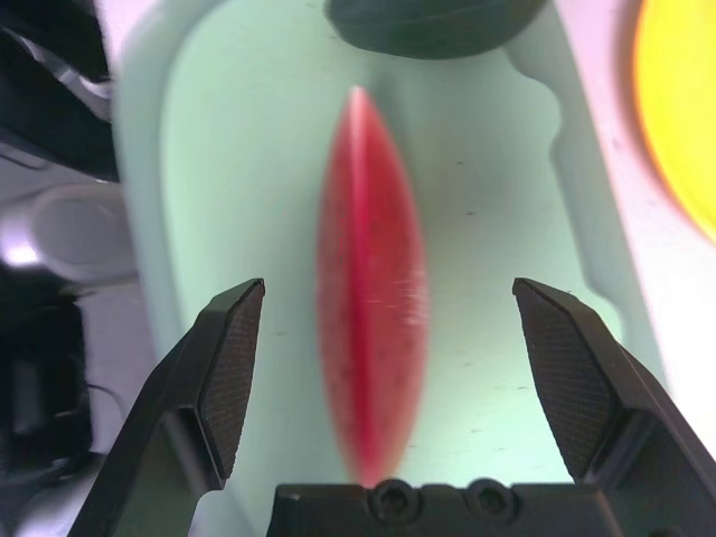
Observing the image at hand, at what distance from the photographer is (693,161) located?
179 mm

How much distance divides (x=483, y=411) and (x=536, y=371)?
8.2 centimetres

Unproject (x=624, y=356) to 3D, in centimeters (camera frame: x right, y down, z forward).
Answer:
(5.4, 1.8, 8.7)

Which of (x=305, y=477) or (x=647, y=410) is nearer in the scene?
(x=647, y=410)

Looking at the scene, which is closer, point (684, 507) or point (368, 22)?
point (684, 507)

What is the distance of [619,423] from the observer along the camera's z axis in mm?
77

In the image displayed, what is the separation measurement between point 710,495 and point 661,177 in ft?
0.522

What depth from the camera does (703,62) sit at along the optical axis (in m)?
0.181

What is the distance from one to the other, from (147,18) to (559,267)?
0.238m

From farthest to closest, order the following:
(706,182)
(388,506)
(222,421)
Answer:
(706,182)
(222,421)
(388,506)

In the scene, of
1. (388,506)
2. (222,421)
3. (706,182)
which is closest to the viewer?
(388,506)

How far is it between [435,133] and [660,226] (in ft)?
0.333

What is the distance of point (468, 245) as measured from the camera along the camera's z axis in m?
0.193

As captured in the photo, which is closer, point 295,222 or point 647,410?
point 647,410

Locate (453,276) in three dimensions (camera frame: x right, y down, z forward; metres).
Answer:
(0.045, 0.004, 0.193)

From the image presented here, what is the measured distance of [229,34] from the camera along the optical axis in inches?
8.55

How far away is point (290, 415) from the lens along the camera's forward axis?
201 mm

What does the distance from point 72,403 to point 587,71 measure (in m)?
0.435

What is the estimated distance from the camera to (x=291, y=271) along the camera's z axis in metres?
0.205

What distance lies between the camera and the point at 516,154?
191mm

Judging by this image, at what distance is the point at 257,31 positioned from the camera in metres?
0.214

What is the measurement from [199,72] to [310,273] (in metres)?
0.116

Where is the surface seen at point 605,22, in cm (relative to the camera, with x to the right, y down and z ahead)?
(11.1, -10.7, 19.0)
